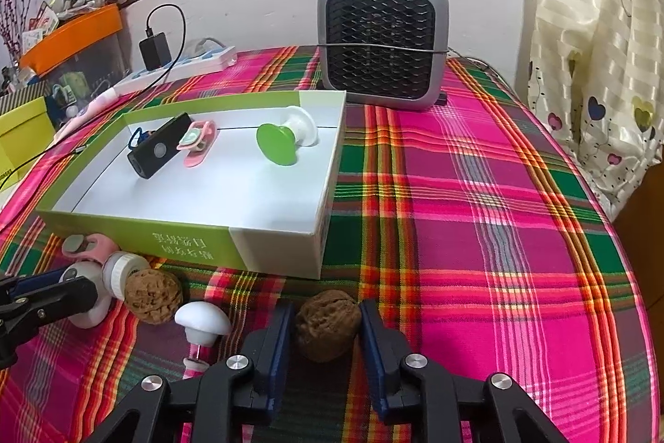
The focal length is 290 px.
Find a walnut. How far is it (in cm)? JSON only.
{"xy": [327, 329], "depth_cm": 10.0}
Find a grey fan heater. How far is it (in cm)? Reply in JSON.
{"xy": [382, 43], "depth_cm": 19.7}
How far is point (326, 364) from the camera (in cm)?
11.4
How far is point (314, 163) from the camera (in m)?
0.197
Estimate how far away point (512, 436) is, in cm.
4.3
